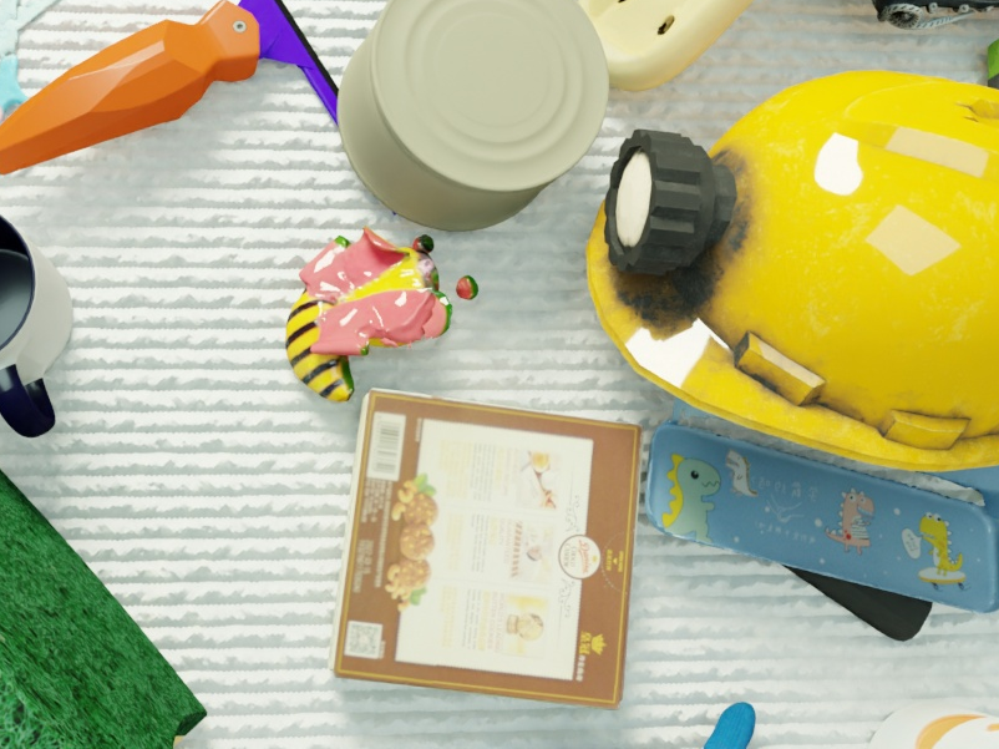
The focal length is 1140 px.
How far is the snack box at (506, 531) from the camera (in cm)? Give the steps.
Opposite edges: (346, 531), (632, 565)
Actual size ~ 14.8 cm
Size in pixels = sqrt((632 - 346)**2 + (565 - 531)**2) = 288 px
Depth = focal length * actual size / size in pixels = 1140 * 14.8 / 288 = 58.6 cm
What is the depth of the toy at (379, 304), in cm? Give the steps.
Opposite edges: (339, 236), (339, 402)
Actual size ~ 8.7 cm
Size in pixels = 402 - 236 = 166 px
Depth = focal length * actual size / size in pixels = 1140 * 8.7 / 166 = 59.7 cm
